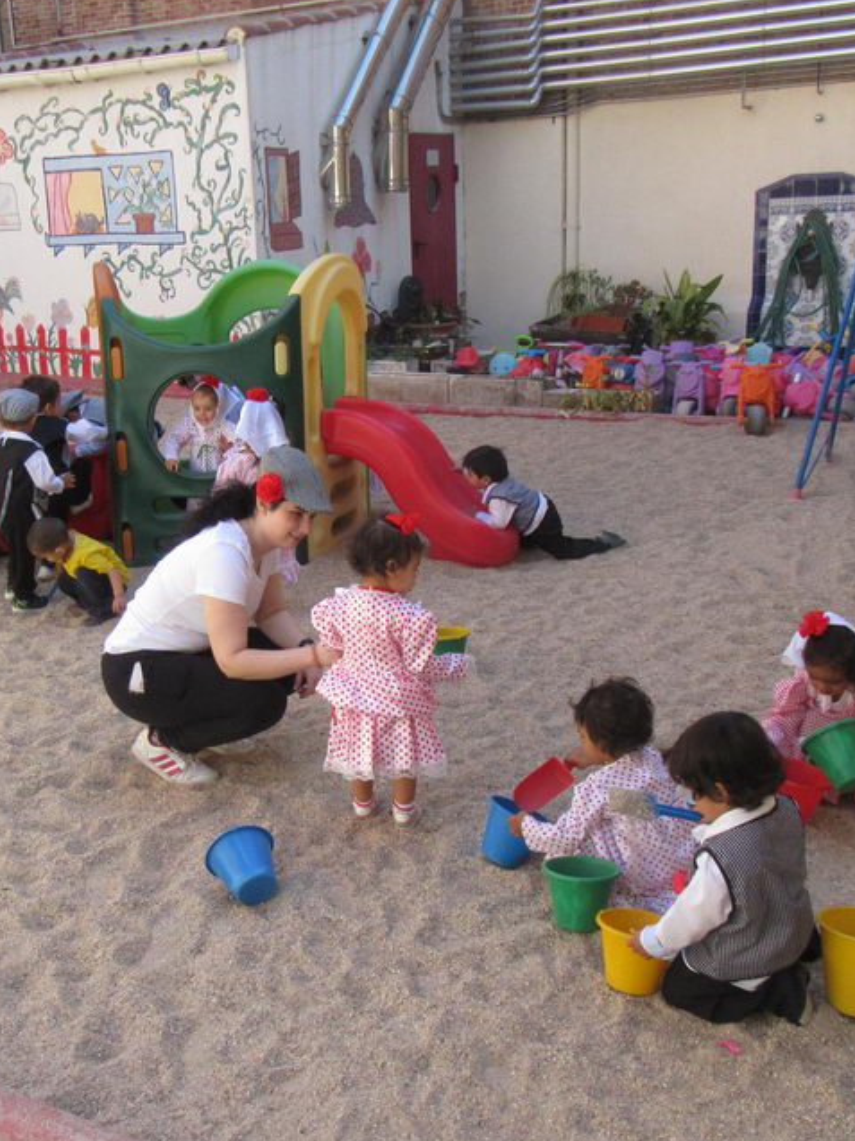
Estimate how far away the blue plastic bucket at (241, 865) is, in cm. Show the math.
Edges: (246, 824), (246, 906)
True size ≈ 24.2 cm
Size in the image = 906 - 824 = 82 px
Focal length ≈ 1350 px
Distance = focal length · true size / size in the image = 1350 · 24.2 / 82 = 398.4 cm
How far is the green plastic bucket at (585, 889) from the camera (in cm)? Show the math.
Edges: (580, 855), (580, 934)
True size ≈ 21.6 cm
Size in the image = 934 - 855 = 79 px
Distance = focal length · true size / size in the image = 1350 · 21.6 / 79 = 369.1 cm
